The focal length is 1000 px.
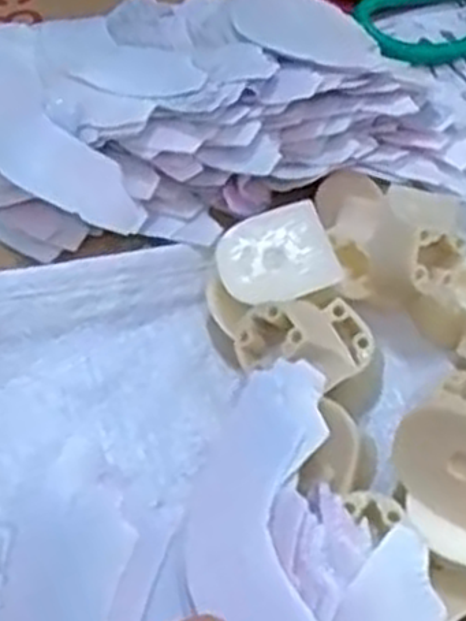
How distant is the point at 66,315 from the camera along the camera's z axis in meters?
0.442

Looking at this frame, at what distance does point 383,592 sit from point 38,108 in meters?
0.246

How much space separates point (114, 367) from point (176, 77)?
0.133 metres

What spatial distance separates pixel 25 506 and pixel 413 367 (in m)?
0.175

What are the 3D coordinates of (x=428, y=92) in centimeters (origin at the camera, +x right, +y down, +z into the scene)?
(8.9, -10.0, 45.3)

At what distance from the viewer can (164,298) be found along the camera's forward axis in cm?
45.6

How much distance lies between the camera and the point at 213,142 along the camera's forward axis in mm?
450

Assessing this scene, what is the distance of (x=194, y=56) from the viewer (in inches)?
18.07

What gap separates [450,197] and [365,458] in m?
0.123

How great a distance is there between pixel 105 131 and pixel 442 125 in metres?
0.151

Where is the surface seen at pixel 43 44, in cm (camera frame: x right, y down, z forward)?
(-9.5, -13.2, 48.4)

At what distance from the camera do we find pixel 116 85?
452 mm

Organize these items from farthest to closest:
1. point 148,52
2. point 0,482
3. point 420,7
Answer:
point 420,7
point 148,52
point 0,482

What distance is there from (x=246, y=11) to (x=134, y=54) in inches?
2.74

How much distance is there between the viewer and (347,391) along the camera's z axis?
1.456 ft

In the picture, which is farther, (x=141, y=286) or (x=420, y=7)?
(x=420, y=7)

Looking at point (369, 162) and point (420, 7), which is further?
point (420, 7)

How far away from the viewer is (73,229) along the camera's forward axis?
1.497 feet

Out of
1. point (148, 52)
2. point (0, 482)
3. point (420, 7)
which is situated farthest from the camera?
point (420, 7)

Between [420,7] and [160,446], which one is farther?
[420,7]

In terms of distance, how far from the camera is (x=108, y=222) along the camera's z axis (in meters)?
0.453

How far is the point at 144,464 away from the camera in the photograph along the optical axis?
1.395 ft

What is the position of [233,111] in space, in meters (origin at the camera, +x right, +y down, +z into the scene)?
(0.000, -0.089, 0.442)
